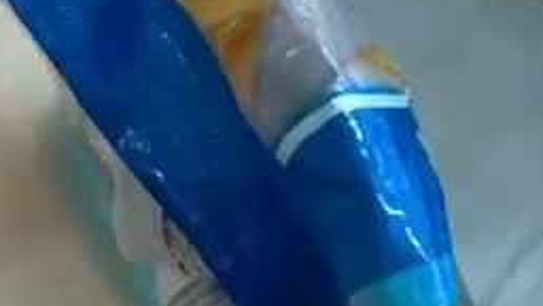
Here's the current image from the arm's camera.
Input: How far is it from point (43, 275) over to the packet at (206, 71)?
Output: 285mm.
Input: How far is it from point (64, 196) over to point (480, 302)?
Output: 1878mm.
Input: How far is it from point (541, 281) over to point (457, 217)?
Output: 508mm.
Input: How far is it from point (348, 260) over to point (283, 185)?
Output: 10mm.
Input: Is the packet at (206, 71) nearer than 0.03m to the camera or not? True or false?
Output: False.
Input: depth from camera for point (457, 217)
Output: 2000mm.
